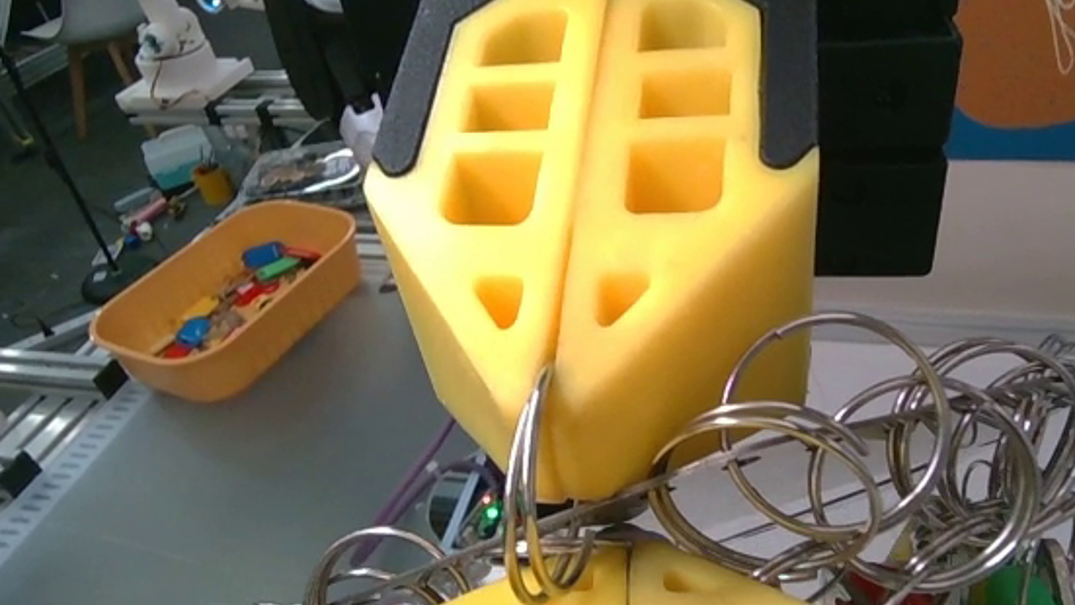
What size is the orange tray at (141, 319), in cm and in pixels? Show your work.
Actual size ≈ 25.1 cm
Opposite edges: (133, 378), (352, 216)
Apparent size = √((352 - 133)² + (378 - 216)²) = 272 px
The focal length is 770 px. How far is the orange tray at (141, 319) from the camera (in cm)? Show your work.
Distance = focal length × actual size / apparent size = 770 × 25.1 / 272 = 71.1 cm
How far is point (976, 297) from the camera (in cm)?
75.9
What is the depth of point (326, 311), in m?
0.768
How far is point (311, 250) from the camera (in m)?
0.835
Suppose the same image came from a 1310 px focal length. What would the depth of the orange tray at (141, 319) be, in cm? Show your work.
Distance = focal length × actual size / apparent size = 1310 × 25.1 / 272 = 120.9 cm
